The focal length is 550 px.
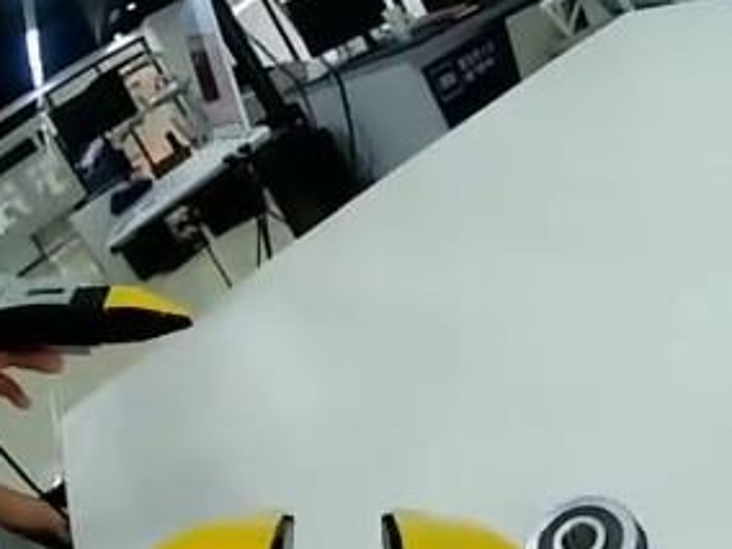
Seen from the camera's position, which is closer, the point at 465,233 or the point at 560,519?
the point at 560,519

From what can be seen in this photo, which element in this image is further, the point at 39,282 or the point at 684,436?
the point at 39,282

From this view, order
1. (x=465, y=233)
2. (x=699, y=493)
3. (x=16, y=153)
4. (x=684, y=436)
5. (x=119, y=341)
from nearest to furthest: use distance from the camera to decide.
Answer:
(x=699, y=493) < (x=684, y=436) < (x=119, y=341) < (x=465, y=233) < (x=16, y=153)

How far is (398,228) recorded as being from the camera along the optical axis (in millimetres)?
525

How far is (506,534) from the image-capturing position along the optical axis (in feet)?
0.663

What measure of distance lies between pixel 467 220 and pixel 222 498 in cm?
30.4

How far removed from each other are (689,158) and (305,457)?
0.360m

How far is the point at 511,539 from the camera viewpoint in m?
0.198

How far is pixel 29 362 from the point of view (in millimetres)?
283

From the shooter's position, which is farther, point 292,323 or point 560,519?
point 292,323

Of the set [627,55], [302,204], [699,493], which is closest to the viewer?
[699,493]

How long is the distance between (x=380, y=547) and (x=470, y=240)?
0.885ft

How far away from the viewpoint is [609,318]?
11.07 inches

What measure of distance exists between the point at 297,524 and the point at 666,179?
0.348 m

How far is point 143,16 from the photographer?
4.978 m

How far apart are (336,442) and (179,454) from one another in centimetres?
13.1

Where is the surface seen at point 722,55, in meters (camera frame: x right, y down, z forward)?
(0.437, -0.256, 0.517)

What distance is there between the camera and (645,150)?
1.375 feet

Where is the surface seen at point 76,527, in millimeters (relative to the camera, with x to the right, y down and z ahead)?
(-205, 186, 324)

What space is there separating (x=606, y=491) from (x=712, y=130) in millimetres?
350

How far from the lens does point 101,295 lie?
26.9cm

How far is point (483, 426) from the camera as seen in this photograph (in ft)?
0.860

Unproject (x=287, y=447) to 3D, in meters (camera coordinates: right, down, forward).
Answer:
(-0.046, 0.104, 0.315)
